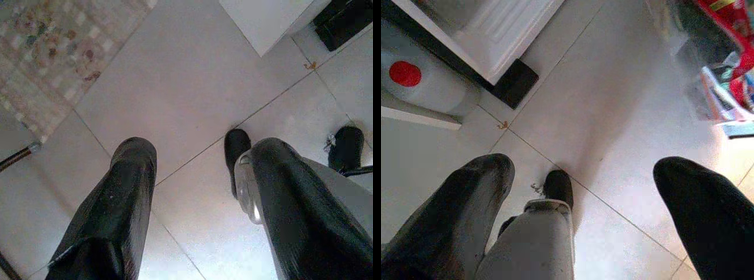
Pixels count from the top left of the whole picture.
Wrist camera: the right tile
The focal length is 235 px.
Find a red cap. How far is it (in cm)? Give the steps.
Location: (405, 74)
Edge pixels: (400, 84), (409, 63)
Size in the image = √((409 - 400)² + (84 - 63)²) = 23 px
Real size ≈ 4.0 cm
Depth = focal length · real size / size in the image = 235 · 4.0 / 23 = 40.9 cm
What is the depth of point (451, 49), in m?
0.386
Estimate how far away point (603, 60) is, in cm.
62.1
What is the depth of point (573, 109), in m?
0.622
